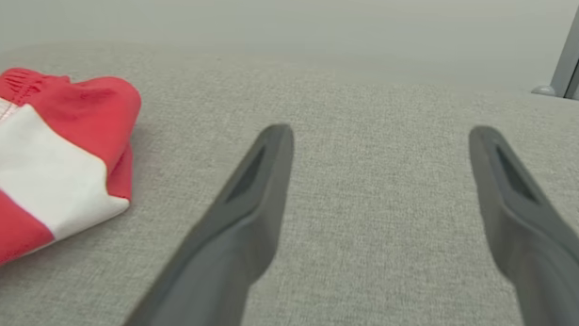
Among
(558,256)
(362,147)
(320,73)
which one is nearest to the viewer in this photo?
(558,256)

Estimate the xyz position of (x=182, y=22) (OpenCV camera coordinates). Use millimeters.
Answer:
(-165, -221, 751)

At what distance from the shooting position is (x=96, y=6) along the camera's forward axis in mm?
774

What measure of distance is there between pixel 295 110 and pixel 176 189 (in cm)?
10.9

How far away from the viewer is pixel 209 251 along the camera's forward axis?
0.079 meters

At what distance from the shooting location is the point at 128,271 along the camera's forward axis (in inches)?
9.24

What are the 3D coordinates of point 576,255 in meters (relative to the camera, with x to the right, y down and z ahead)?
(0.044, 0.015, 0.066)

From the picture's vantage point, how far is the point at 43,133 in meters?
0.255

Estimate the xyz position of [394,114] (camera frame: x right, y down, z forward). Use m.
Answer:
(0.079, -0.036, 0.344)

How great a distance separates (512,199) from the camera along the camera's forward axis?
0.077 metres

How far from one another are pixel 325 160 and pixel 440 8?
1.444ft

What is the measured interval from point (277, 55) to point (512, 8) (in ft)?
1.208

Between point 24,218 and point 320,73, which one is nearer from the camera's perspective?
point 24,218

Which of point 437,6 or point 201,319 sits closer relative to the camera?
point 201,319

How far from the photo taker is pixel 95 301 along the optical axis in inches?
8.78

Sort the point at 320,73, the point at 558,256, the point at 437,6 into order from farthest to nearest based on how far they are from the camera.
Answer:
the point at 437,6
the point at 320,73
the point at 558,256

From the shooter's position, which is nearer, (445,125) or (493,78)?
(445,125)

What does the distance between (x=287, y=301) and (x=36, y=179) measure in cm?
12.8

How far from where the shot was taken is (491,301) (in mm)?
208

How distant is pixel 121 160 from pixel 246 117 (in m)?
0.088

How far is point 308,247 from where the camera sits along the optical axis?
239mm

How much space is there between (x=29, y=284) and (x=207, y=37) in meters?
0.580

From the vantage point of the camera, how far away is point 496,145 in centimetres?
8.9
